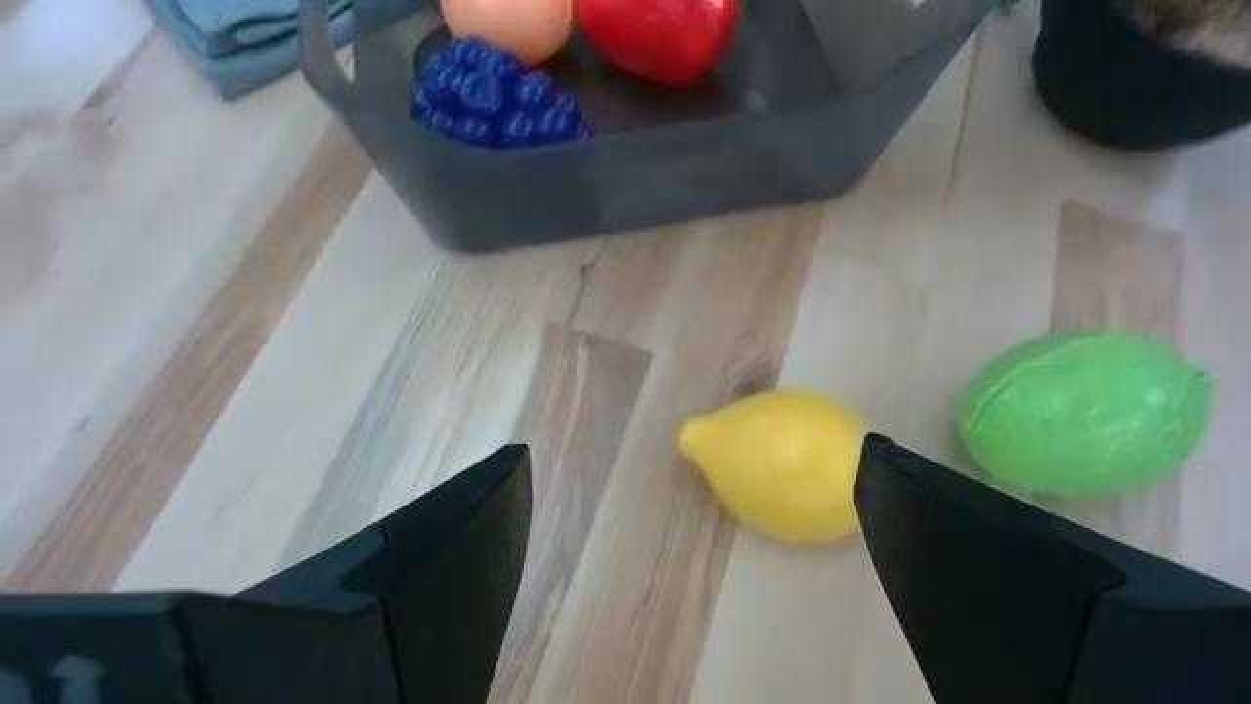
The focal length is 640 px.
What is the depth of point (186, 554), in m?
0.195
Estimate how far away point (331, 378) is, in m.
0.217
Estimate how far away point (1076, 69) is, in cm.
23.7
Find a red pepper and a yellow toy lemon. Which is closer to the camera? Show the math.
Red pepper: at (661, 38), depth ≈ 23.1 cm
Yellow toy lemon: at (771, 448), depth ≈ 17.2 cm
Comparison: 17.2 < 23.1
Closer to the camera: yellow toy lemon
